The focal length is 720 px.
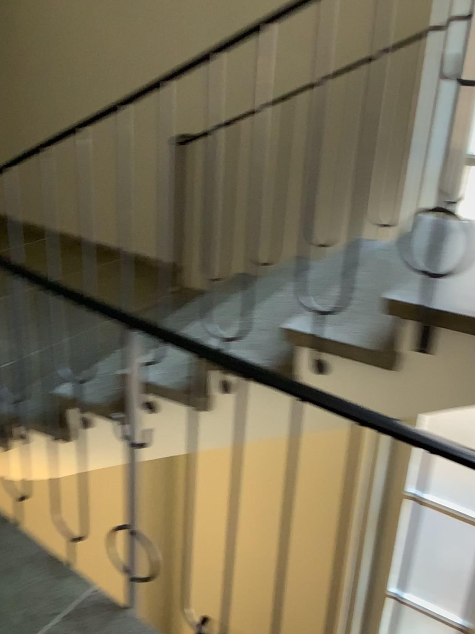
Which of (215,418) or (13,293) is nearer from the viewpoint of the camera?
(215,418)

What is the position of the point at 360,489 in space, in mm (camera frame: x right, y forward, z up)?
(774, 4466, -1086)

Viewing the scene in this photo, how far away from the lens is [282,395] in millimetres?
2267

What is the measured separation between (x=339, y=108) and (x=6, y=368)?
85.5 inches

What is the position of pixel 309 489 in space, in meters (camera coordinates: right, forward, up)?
(0.46, 4.51, -1.09)

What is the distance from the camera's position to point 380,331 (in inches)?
82.7

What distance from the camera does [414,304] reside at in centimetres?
194

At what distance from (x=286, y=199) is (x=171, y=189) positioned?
863mm

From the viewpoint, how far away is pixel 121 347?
302cm

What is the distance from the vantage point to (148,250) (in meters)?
4.79

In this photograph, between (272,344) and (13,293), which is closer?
(272,344)

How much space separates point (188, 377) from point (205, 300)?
99 cm

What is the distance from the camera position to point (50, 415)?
264cm

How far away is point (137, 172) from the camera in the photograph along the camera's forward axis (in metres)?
4.74

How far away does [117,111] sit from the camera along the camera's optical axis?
4688mm

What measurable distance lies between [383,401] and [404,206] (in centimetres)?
189

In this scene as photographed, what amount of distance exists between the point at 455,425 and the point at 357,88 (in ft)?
7.43

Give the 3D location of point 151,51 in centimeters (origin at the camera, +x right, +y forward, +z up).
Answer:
(-52, 443, 161)

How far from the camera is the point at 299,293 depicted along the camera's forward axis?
2.80 meters

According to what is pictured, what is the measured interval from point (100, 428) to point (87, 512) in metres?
0.36
